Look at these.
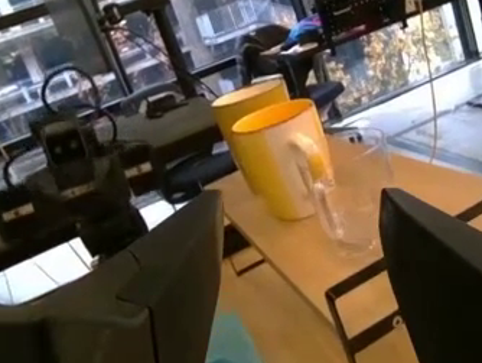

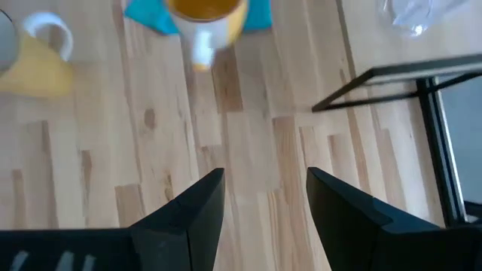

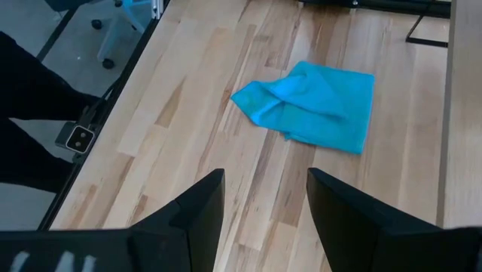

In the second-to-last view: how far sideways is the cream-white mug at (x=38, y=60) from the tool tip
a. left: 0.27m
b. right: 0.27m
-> a
